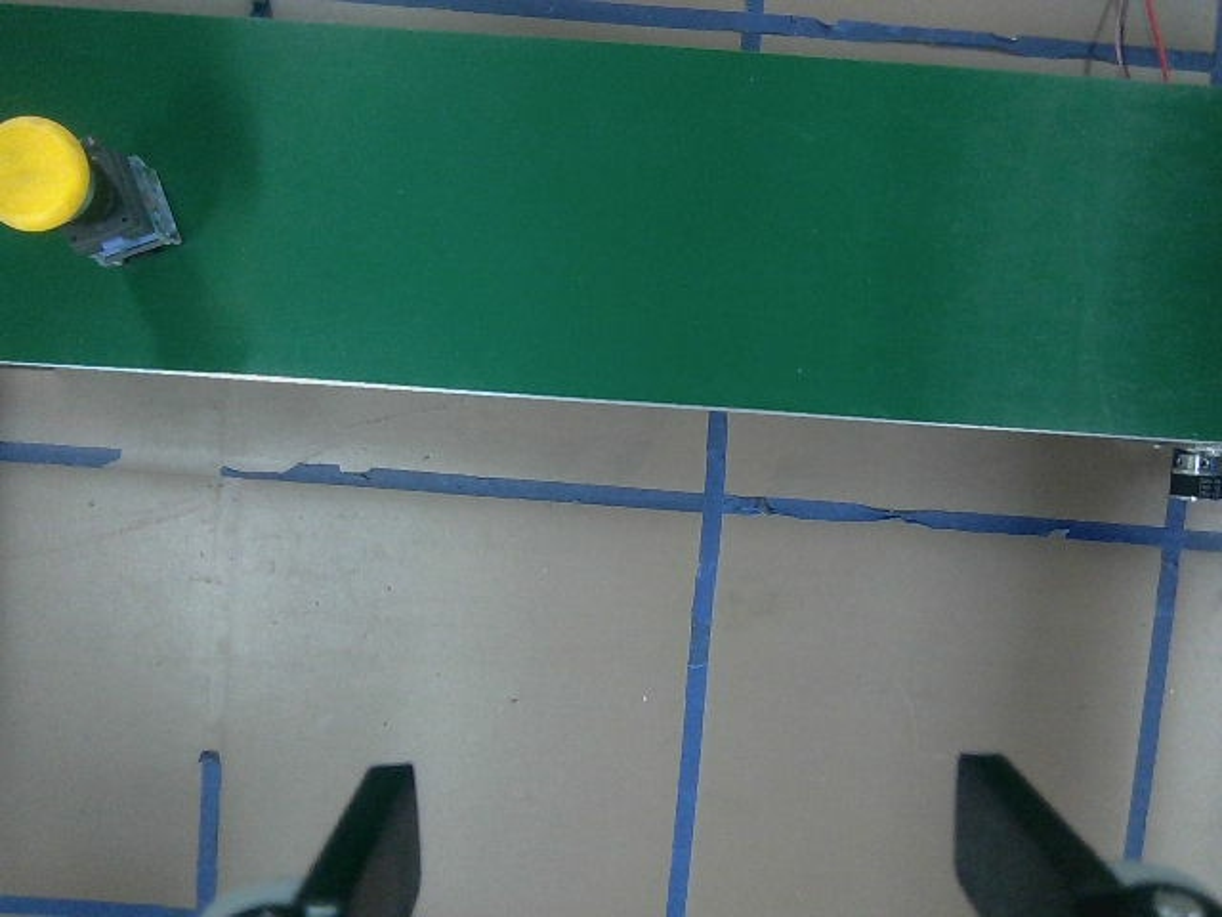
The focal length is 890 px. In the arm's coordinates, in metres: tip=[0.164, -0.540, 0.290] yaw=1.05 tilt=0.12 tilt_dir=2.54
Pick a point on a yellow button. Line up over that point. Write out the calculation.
Yellow button: at (44, 163)
Where the gripper would land: (635, 575)
Error right in the image ≈ -0.206 m
Error up in the image ≈ 0.166 m
Image right, in the arm's axes = (cos(yaw), sin(yaw)) = (cos(1.05), sin(1.05)) = (0.498, 0.867)
Image up, in the arm's axes = (-sin(yaw), cos(yaw)) = (-0.867, 0.498)
Move = error right * image right + error up * image up = -0.206 * (0.498, 0.867) + 0.166 * (-0.867, 0.498) = (-0.247, -0.096) m
New position = tip + move = (0.164, -0.540) + (-0.247, -0.096) = (-0.083, -0.636) m
Distance to move = sqrt((-0.247)^2 + (-0.096)^2) = 0.265 m
Lined up already (within 0.02 m)? 0.265 >= 0.02, so no
